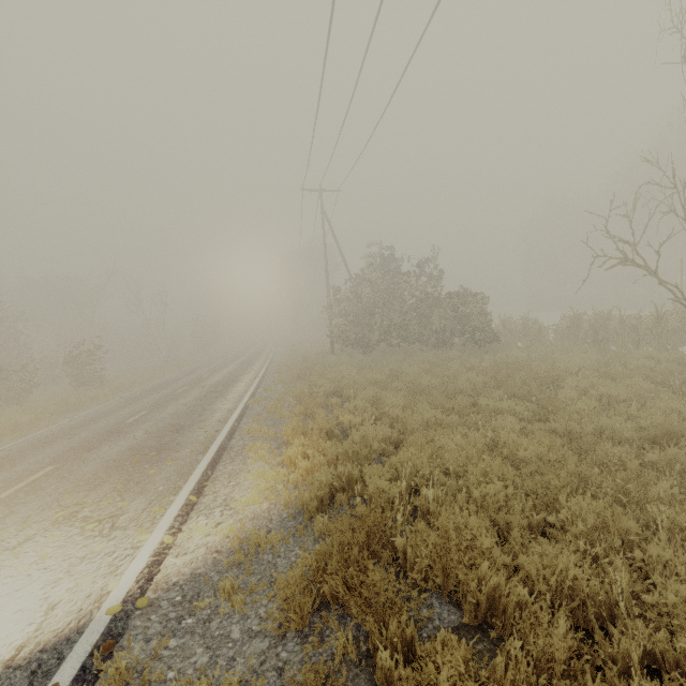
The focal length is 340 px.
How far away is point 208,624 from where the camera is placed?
132 inches

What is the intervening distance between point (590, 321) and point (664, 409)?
1044 cm

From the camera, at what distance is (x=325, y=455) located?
6797mm

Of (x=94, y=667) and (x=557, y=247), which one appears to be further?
(x=557, y=247)

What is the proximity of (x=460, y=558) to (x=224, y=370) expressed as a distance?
72.3ft

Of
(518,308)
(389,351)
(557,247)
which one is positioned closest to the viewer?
(389,351)

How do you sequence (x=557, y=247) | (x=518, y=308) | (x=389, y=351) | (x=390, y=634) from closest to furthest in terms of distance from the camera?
(x=390, y=634)
(x=389, y=351)
(x=557, y=247)
(x=518, y=308)

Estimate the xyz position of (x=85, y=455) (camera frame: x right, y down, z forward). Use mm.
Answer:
(-6312, 2743, 8398)

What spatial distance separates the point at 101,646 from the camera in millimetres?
2951

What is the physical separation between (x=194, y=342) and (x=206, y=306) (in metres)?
29.0

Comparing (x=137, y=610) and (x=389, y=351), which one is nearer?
(x=137, y=610)

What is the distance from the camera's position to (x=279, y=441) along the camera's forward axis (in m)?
8.37

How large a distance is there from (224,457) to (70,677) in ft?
15.9

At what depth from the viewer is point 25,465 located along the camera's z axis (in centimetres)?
822

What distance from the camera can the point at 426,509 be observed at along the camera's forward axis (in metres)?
4.54

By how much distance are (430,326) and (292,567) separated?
17.8 metres

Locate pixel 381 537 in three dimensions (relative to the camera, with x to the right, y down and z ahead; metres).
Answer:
(0.46, 2.33, 4.10)

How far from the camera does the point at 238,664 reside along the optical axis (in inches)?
114

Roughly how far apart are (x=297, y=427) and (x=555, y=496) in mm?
5121

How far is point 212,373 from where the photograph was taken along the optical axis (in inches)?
875

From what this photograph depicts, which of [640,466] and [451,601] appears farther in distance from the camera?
[640,466]

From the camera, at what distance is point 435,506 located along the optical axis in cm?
422
